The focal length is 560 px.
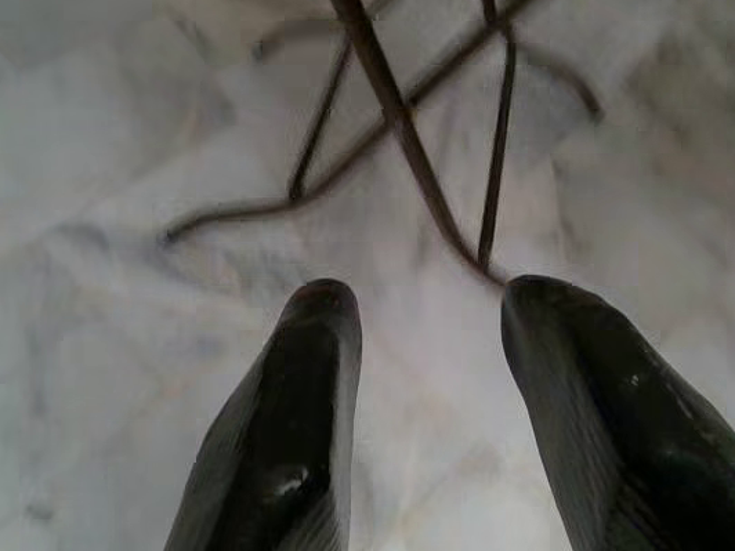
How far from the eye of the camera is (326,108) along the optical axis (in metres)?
0.781

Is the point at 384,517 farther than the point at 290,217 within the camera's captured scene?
No

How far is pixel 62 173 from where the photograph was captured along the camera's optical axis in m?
0.864

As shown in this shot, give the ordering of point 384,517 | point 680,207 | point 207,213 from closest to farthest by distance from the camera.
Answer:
point 384,517 < point 207,213 < point 680,207

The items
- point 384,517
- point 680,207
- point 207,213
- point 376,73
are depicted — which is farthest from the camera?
point 680,207

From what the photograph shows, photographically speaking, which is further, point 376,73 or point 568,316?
point 376,73

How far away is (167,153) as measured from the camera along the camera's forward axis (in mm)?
882

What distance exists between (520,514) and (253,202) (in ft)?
1.835

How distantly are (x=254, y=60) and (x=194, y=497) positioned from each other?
102.7cm

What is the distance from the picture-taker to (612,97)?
3.256ft

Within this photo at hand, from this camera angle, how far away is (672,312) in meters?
0.806

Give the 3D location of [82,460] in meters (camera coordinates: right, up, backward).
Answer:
(-0.338, -0.219, -0.671)

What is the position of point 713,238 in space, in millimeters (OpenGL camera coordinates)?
(542, 59, -864)

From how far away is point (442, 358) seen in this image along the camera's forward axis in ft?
2.461

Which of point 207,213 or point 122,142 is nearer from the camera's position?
point 207,213

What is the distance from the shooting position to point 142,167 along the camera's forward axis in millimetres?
870

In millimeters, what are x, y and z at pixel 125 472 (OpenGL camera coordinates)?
(-285, -232, -666)

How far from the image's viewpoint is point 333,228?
837 mm

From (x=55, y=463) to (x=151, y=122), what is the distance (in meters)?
0.529

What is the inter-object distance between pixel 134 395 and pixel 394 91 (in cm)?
50.7

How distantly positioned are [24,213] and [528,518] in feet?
2.688

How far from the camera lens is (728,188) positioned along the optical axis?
90.9cm

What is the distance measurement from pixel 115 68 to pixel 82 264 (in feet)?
1.227
